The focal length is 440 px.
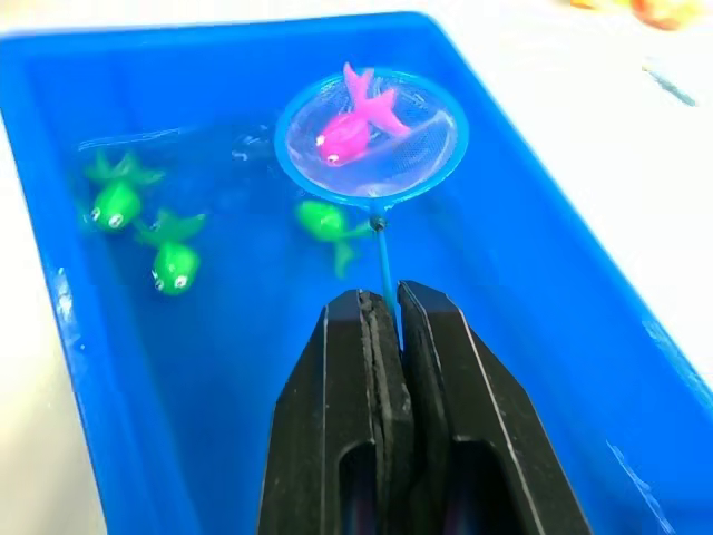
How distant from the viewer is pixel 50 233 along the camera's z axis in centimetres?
12.7

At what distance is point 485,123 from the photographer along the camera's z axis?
0.685 feet

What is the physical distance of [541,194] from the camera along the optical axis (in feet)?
0.625

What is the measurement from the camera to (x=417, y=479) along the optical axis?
0.207ft

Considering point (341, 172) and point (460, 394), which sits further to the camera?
point (341, 172)

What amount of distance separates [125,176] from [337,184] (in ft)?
0.351

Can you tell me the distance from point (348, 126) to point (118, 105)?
10.8 cm

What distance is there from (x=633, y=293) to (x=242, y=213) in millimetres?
170

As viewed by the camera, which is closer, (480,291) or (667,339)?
(667,339)

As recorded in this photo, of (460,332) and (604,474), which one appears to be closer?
(460,332)

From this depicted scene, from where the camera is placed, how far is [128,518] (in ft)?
0.319

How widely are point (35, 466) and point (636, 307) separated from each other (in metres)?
0.219

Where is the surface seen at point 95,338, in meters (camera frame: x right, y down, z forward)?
(-0.070, 0.020, 0.116)

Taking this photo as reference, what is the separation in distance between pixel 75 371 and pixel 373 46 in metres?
0.200

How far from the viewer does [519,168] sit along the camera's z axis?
0.197 metres

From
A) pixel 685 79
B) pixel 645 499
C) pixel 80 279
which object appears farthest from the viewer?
pixel 685 79

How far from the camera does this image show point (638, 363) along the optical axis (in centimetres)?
16.5

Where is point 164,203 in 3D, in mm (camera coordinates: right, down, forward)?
(-89, -28, 202)

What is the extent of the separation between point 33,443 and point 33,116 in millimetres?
112

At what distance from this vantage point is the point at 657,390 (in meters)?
0.160

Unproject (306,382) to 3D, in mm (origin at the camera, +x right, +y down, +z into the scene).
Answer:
(-7, 17, 63)

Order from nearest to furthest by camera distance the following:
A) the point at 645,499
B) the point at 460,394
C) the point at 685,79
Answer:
the point at 460,394 → the point at 645,499 → the point at 685,79

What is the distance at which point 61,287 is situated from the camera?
11.8cm
